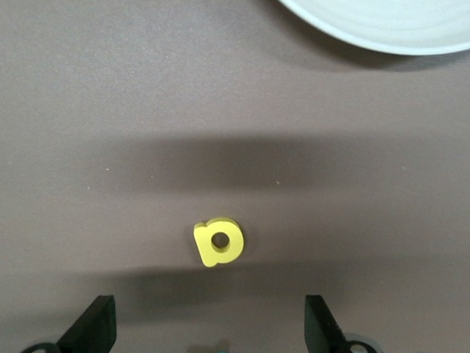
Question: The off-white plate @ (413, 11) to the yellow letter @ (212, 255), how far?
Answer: 6.3 inches

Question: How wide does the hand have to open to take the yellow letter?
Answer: 1.0 inches

